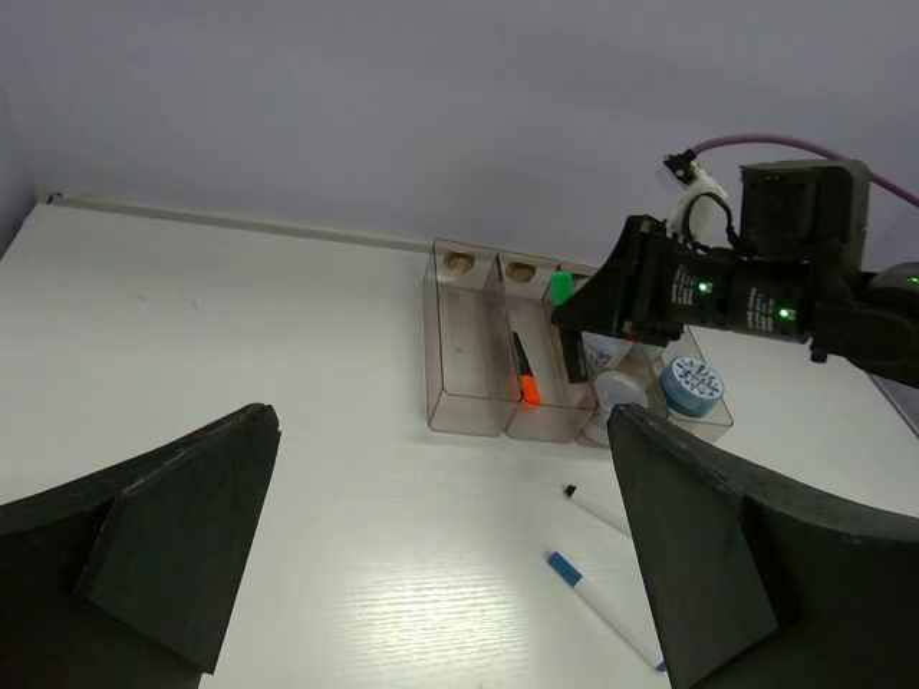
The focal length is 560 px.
what depth is the white pen at 600,510 at
Reply in plain English.

The scene depth at the white pen at 600,510 is 533 mm.

How far should the hand move laterally to line up with the white pen at 600,510? Reply in plain English.

The sideways correction needed to align the end effector with the white pen at 600,510 is 137 mm to the right.

